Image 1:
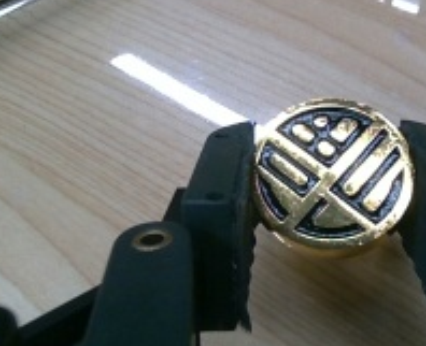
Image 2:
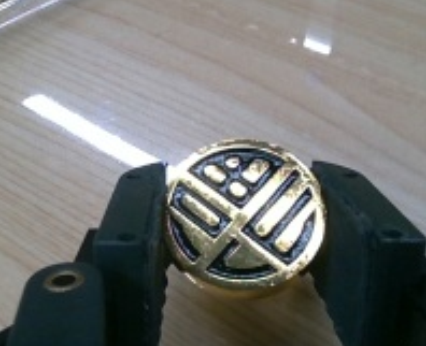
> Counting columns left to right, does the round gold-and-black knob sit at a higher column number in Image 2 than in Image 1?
No.
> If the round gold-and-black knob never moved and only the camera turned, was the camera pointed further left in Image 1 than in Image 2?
Yes.
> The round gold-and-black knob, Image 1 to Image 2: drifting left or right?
Left.
